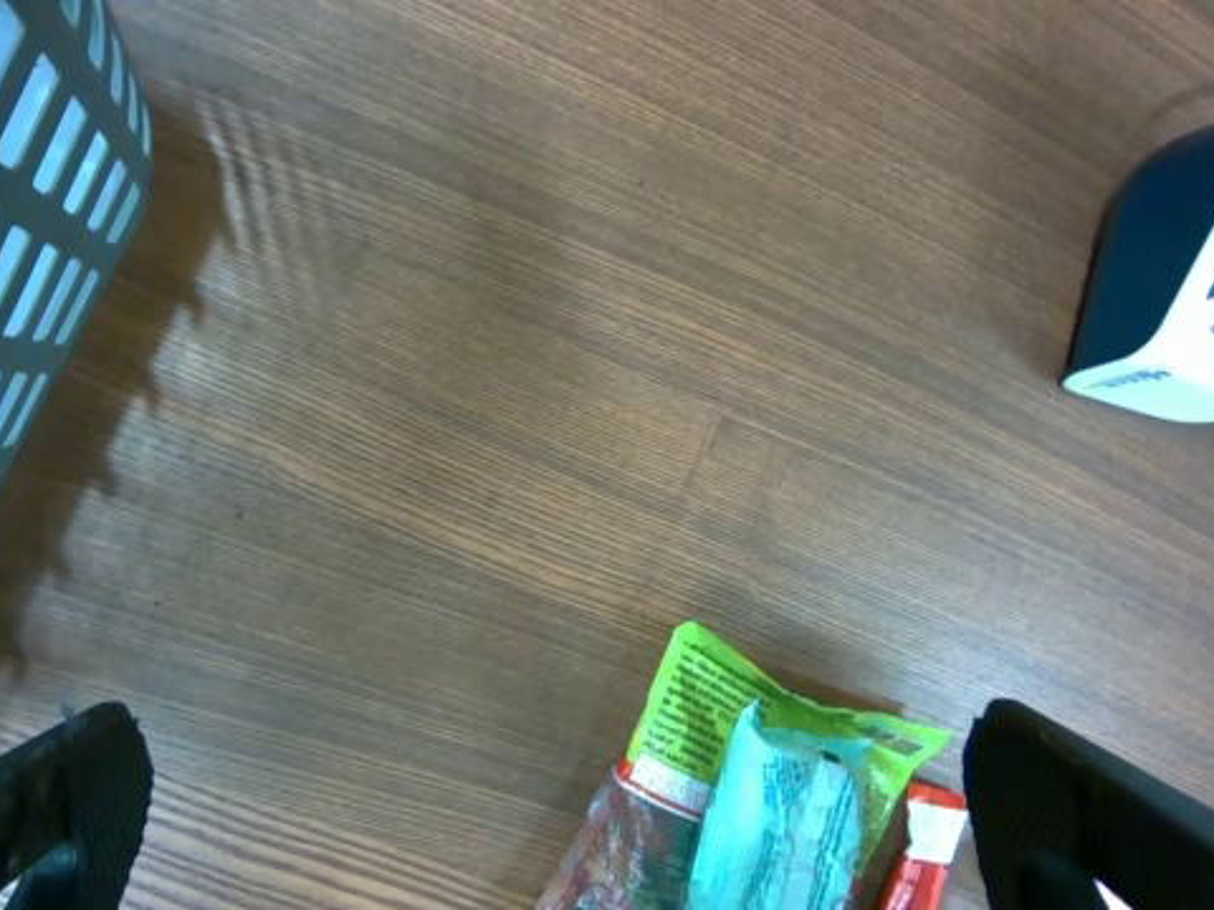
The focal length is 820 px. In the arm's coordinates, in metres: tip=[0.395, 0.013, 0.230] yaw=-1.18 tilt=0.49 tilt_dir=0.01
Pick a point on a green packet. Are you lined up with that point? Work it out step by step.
Green packet: pixel (706, 681)
Spot straight below the gripper: (443, 535)
Error right in the image: about 0.106 m
Error up in the image: about -0.058 m
Image right, in the arm's axes = (cos(yaw), sin(yaw)) = (cos(-1.18), sin(-1.18)) = (0.381, -0.925)
Image up, in the arm's axes = (-sin(yaw), cos(yaw)) = (0.925, 0.381)
Move = error right * image right + error up * image up = 0.106 * (0.381, -0.925) + (-0.058) * (0.925, 0.381) = (-0.013, -0.120) m
Goal = tip + move = (0.395, 0.013) + (-0.013, -0.120) = (0.382, -0.107) m
Distance to move = sqrt((-0.013)^2 + (-0.120)^2) = 0.121 m
Lined up (within 0.02 m)? 0.121 >= 0.02, so no
